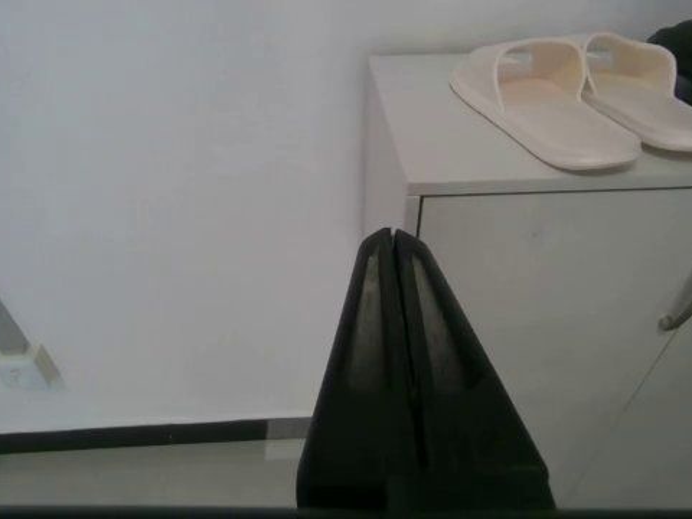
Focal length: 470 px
farther object (point column 684, row 293 | point column 19, row 214): point column 19, row 214
greater camera distance (point column 542, row 32, point column 607, row 219): point column 542, row 32
measured depth of point column 326, row 25: 16.7 in
camera range to point column 51, row 280: 22.1 in
point column 629, row 69 z distance from camera: 12.9 in
Distance (point column 629, row 69, point column 51, row 280): 24.3 in
